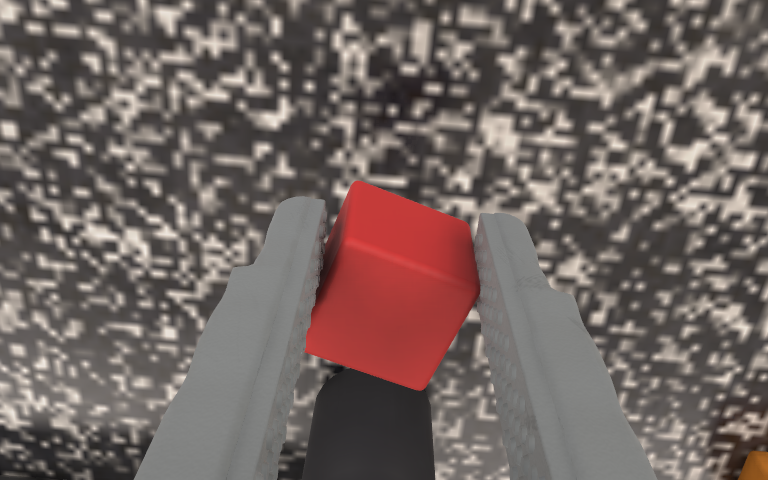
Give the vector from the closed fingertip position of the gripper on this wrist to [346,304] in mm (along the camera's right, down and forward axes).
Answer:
(-12, 15, -17)

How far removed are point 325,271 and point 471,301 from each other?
0.03 metres

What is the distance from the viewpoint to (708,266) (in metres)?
0.26

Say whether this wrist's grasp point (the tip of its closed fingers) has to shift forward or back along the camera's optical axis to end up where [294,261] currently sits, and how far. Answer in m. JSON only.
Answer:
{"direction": "back", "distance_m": 0.034}

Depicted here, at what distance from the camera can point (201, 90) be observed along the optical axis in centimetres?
23.1

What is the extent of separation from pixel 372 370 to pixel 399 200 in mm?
42

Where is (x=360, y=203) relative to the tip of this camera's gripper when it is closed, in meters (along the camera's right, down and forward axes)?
(-0.009, -0.008, -0.008)

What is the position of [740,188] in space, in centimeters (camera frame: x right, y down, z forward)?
(12.7, -1.8, 24.2)

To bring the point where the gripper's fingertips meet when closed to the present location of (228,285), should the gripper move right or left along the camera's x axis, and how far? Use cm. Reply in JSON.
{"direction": "left", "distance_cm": 3.2}

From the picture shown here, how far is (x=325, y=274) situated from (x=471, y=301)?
0.109 ft

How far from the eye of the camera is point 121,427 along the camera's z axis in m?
0.30

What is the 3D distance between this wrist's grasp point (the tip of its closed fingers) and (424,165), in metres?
0.08

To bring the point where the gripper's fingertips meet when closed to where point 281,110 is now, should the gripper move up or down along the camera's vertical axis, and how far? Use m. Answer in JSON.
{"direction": "up", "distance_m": 0.043}

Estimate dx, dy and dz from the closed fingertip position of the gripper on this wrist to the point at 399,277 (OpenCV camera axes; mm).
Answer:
(-1, 9, -21)

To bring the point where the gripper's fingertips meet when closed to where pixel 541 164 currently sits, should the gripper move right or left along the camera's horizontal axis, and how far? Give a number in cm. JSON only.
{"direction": "right", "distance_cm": 5.2}

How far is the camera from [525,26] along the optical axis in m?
0.22

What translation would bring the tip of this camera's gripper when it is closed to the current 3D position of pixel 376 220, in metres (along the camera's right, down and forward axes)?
(-0.006, -0.004, -0.012)

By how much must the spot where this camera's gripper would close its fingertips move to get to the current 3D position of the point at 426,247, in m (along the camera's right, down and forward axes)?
(0.006, 0.003, -0.014)

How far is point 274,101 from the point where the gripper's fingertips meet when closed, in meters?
0.09

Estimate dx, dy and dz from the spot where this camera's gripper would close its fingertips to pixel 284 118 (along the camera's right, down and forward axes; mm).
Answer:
(-38, -41, 66)
